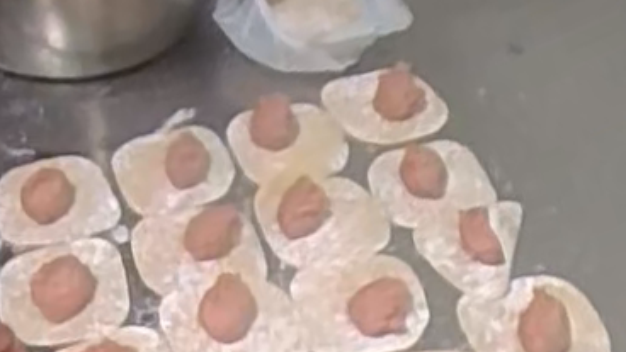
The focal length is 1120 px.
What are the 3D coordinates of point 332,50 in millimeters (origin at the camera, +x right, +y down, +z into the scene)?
(14, -90, 810)

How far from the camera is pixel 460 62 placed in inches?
35.39

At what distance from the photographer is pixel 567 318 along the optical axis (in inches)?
26.30

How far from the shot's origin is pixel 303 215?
71.7 centimetres

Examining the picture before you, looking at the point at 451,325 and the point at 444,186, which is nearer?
the point at 451,325

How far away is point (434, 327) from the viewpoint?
2.214 ft

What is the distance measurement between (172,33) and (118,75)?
5.2 centimetres

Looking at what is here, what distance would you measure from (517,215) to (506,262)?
0.042m

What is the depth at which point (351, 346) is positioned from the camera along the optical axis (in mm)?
659

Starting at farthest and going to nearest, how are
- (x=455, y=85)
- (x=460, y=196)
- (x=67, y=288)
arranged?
1. (x=455, y=85)
2. (x=460, y=196)
3. (x=67, y=288)

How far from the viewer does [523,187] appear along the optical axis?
77.4 cm

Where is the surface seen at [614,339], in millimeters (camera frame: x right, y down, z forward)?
(170, 92, 676)

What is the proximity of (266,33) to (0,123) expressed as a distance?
0.689 feet

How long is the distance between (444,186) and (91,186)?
234 mm

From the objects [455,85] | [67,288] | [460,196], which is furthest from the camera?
[455,85]

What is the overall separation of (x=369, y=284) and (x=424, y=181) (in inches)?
4.09

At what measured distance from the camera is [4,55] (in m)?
0.825

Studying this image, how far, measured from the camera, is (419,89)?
815 millimetres

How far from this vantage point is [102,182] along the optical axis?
75.0 centimetres

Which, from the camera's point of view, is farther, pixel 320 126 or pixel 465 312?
pixel 320 126

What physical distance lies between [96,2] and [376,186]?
234mm

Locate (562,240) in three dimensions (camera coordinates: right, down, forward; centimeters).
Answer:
(15.4, 4.0, 73.1)

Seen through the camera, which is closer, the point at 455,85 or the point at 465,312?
the point at 465,312
